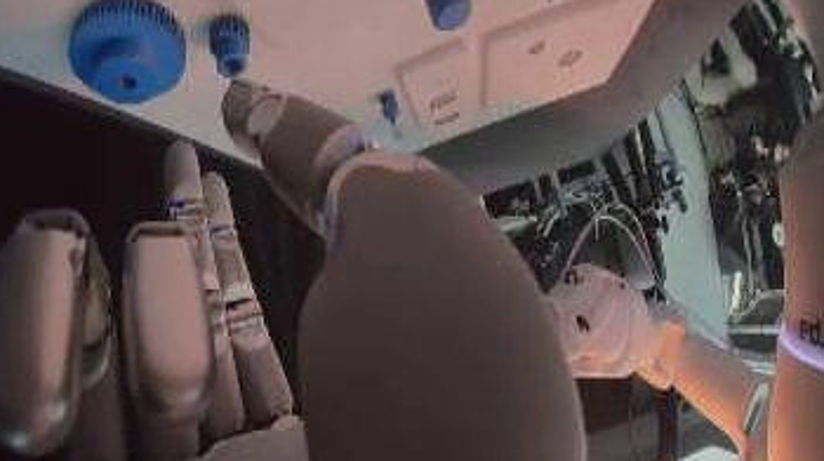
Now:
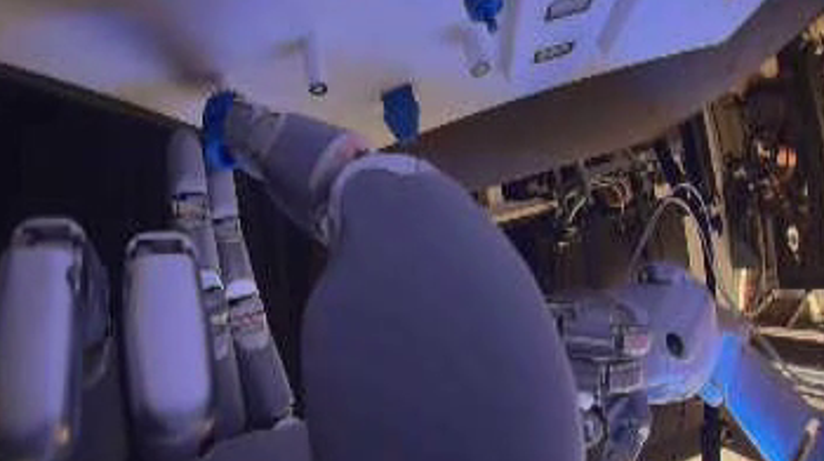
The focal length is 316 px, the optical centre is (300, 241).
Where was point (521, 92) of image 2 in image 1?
[442, 138]
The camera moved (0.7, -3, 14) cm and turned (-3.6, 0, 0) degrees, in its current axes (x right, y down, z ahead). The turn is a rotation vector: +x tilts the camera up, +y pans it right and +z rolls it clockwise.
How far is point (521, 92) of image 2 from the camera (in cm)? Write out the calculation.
Match in image 1: (442, 138)
Lens distortion: too large to triangulate
Depth ≈ 17.6 cm
